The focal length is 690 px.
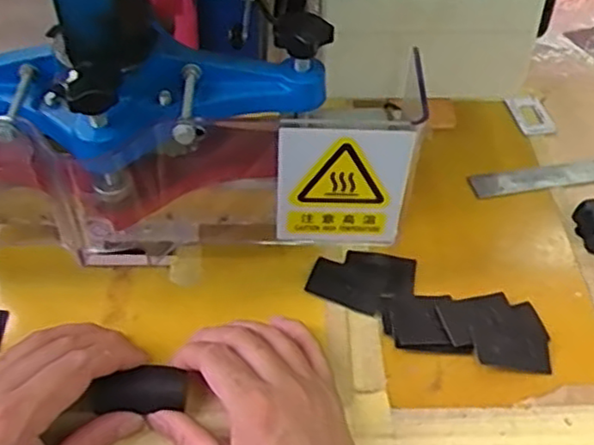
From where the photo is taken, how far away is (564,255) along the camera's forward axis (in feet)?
1.777

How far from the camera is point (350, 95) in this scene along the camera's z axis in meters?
0.517

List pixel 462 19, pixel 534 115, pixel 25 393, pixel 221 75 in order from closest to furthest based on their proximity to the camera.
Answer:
pixel 25 393, pixel 221 75, pixel 462 19, pixel 534 115

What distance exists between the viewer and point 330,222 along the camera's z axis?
1.482 ft

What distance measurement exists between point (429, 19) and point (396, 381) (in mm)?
253

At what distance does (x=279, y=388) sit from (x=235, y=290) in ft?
0.394

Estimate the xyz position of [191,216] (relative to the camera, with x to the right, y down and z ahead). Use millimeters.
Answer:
(-80, -4, 519)

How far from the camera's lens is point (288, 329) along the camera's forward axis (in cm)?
46.5

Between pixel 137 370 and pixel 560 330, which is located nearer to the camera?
pixel 137 370

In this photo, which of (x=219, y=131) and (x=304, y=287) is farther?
(x=304, y=287)

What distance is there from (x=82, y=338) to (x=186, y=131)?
150 mm

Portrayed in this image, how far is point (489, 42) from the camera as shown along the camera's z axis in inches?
19.51

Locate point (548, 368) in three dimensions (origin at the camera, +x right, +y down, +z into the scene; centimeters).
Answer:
(17.4, 10.1, 47.5)

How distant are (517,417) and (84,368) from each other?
0.904 feet

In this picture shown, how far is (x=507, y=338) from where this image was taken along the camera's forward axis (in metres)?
0.486

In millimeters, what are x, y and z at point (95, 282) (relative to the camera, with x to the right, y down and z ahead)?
(-147, 44, 505)

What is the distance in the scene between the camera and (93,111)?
377 mm

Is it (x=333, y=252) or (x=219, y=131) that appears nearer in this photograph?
(x=219, y=131)

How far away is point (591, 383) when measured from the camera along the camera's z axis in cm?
47.0

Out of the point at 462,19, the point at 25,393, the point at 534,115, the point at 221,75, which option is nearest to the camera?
the point at 25,393

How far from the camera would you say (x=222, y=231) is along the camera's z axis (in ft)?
1.717

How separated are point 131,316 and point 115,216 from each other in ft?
0.263

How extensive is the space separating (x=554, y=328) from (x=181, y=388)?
0.876 feet
